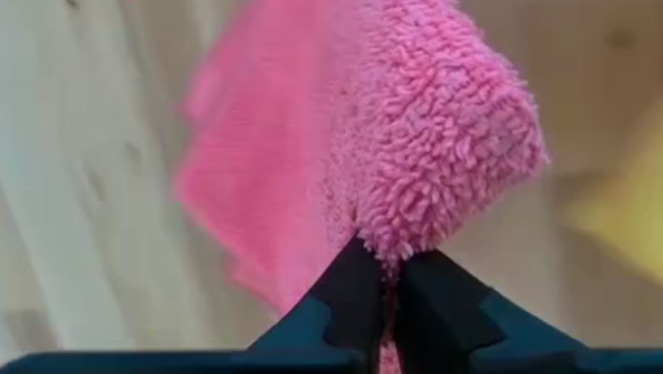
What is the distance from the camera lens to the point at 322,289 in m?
0.08

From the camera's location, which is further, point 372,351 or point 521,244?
point 521,244

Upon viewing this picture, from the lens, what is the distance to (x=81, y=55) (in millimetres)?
229

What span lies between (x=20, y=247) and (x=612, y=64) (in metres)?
0.30

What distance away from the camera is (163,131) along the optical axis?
9.15 inches

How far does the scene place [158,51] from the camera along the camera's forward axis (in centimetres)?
22.1

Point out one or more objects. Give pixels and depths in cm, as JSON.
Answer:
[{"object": "hot pink towel", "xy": [367, 145], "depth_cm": 10.1}]

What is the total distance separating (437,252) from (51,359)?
0.07 m

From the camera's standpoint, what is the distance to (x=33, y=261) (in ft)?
0.88

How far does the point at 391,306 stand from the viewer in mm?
91

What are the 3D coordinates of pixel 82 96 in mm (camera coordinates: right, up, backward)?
(-118, 43, -235)

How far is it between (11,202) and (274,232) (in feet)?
0.49

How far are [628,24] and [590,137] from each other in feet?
0.14

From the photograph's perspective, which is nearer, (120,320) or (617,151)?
(617,151)

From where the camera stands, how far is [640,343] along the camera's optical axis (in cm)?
21.9

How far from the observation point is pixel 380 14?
0.356ft

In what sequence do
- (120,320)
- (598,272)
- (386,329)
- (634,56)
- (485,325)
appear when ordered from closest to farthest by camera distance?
1. (485,325)
2. (386,329)
3. (634,56)
4. (598,272)
5. (120,320)

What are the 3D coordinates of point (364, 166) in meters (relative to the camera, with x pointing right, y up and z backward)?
(0.007, 0.004, -0.100)
